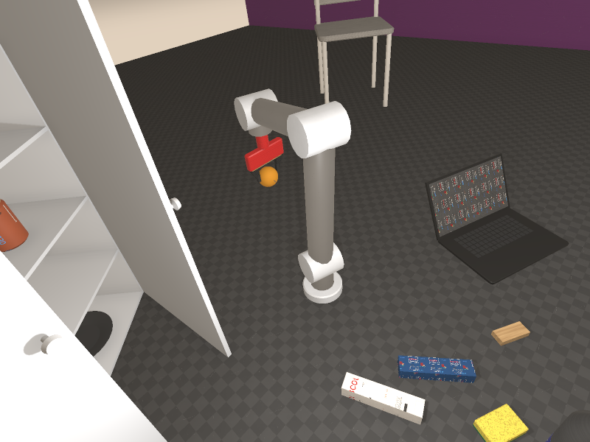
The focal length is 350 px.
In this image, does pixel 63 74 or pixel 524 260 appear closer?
pixel 63 74

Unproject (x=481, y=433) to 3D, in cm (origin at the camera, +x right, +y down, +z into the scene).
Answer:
(42.0, 47.7, 78.8)

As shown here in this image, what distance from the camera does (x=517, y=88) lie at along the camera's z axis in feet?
7.585

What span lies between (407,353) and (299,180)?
38.34 inches

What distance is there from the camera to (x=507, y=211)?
1362 millimetres

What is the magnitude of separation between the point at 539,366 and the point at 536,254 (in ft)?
1.382

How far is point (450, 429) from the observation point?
0.815 meters

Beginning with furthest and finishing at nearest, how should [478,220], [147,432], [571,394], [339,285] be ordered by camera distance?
[478,220] > [339,285] > [571,394] > [147,432]

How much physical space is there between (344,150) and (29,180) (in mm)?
1398

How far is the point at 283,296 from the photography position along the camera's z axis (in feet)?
3.837

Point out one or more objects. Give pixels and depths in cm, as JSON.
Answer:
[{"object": "sponge", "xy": [500, 425], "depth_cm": 78.7}, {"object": "block", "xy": [510, 333], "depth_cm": 96.3}, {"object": "laptop", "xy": [486, 222], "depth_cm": 132.9}, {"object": "box", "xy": [383, 398], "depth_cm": 84.7}]

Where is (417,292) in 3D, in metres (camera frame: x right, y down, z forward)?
(0.391, 0.230, 1.124)

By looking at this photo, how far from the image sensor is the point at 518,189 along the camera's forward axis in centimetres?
148.0

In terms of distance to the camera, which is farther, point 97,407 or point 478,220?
point 478,220

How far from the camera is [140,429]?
712 millimetres

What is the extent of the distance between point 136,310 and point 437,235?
3.567ft

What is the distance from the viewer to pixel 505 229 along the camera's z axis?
1.287 m

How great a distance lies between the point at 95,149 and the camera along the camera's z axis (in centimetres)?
73.8
